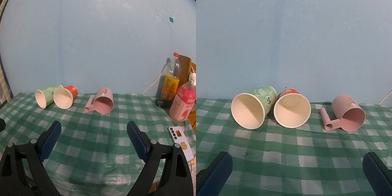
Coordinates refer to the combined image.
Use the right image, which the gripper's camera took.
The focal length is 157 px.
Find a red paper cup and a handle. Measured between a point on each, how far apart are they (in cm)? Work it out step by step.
Red paper cup: at (291, 107), depth ≈ 42.4 cm
Handle: at (325, 118), depth ≈ 41.8 cm
Gap in the image plane ≈ 9.6 cm
Depth gap = 42.4 - 41.8 = 0.6 cm
Total distance = √(gap in the image plane² + depth gap²) = √(9.6² + 0.6²) = 9.6 cm
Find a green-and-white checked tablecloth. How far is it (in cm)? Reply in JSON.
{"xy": [287, 174], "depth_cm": 26.1}
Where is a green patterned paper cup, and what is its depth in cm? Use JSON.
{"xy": [253, 109], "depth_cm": 38.8}
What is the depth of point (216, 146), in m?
0.284
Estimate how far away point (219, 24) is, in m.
0.356
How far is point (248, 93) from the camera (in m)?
0.324
